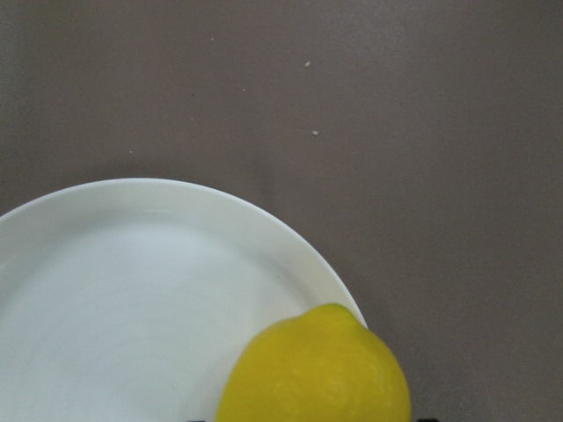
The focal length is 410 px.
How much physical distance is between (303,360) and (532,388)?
122 millimetres

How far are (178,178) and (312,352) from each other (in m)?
0.096

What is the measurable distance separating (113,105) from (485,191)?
0.565 ft

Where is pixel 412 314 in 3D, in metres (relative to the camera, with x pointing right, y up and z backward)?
(0.057, -0.044, -0.179)

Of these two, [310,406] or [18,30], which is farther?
[18,30]

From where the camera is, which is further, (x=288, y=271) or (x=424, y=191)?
(x=424, y=191)

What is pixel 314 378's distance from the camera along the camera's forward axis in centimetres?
12.0

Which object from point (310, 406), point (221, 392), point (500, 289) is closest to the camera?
point (310, 406)

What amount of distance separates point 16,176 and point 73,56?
0.191 ft

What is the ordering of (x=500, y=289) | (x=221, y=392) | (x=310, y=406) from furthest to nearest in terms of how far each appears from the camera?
(x=500, y=289) > (x=221, y=392) > (x=310, y=406)

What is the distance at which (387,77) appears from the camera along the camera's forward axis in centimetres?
19.3

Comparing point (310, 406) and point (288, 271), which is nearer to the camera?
point (310, 406)

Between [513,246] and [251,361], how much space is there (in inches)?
5.22

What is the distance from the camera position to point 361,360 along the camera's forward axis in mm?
124

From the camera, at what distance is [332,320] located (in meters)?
0.136

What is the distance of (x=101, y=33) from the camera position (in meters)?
0.184

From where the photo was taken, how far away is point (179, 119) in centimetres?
18.2

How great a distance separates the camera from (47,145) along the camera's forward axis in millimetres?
175

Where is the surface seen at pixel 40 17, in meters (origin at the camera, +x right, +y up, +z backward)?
(-0.108, 0.088, -0.182)

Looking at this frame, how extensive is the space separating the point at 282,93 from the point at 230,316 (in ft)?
0.332

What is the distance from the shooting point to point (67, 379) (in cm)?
15.7

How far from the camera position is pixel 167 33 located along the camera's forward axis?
7.34 inches

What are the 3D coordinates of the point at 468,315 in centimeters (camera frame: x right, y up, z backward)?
(8.3, -4.5, -18.1)
